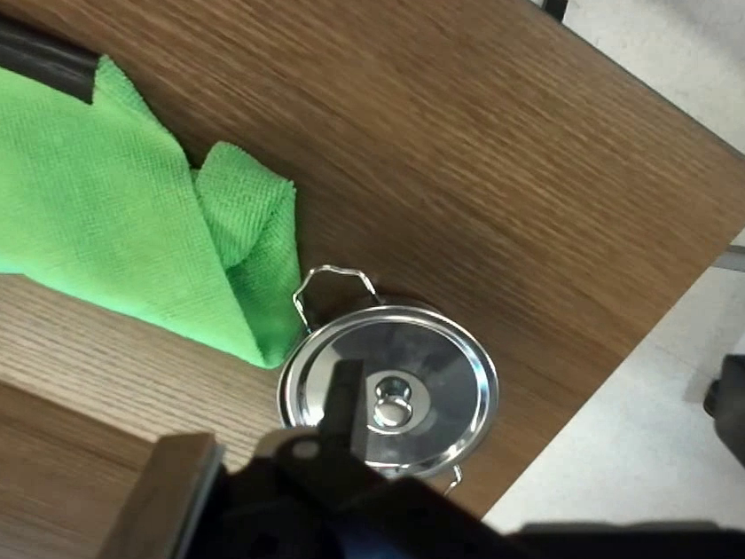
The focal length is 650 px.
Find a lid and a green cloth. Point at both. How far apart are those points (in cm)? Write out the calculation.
Lid: pixel (441, 366), depth ≈ 29.9 cm
Green cloth: pixel (45, 176), depth ≈ 25.9 cm
Offset across the image ≈ 17.6 cm
Depth offset = 29.9 - 25.9 = 4.0 cm
Total distance = sqrt(offset across the image^2 + depth offset^2) = sqrt(17.6^2 + 4.0^2) = 18.0 cm
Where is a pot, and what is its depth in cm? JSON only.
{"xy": [335, 275], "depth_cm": 30.7}
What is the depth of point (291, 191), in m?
0.270
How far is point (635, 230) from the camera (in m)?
0.303
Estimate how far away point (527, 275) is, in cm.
31.2
